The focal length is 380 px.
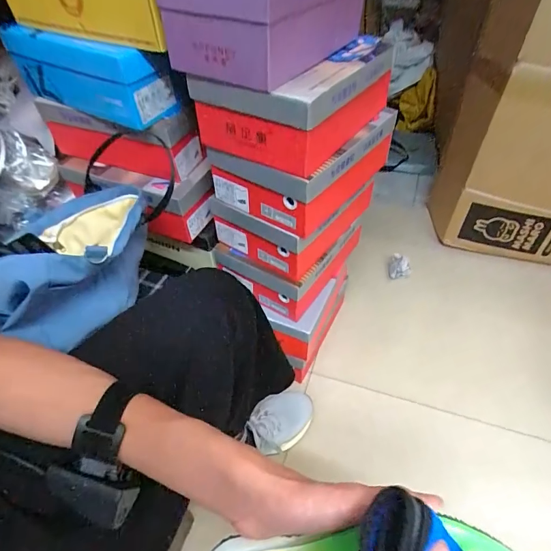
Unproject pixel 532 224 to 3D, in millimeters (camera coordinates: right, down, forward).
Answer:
(748, -148, 1102)

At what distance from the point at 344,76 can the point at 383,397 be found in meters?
0.705

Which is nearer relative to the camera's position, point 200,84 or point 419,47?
point 200,84

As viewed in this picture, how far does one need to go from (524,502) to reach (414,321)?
503mm

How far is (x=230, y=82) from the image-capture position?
54.0 cm

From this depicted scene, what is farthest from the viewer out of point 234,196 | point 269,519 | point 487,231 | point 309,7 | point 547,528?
point 487,231

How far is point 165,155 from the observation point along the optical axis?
681mm

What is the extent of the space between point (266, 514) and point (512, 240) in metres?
1.170

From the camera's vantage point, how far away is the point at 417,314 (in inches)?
46.06

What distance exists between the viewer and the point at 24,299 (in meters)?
0.517

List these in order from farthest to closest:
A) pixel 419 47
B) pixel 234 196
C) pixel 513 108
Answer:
pixel 419 47
pixel 513 108
pixel 234 196

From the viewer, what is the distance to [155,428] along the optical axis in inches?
11.33

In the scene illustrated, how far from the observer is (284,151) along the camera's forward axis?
544mm

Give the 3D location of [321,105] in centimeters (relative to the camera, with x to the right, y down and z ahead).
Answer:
(6.1, -22.4, 50.0)

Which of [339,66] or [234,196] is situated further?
[234,196]

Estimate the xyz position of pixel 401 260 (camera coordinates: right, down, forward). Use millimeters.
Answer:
(381, -46, 1143)

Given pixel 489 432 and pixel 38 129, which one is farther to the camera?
pixel 489 432

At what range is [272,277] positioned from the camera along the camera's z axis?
75.1 cm

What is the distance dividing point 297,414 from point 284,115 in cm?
61.8

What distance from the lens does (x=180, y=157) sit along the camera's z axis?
69.0 centimetres

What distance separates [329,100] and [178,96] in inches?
10.26

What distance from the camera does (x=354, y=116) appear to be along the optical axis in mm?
607

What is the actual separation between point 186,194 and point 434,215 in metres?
0.954
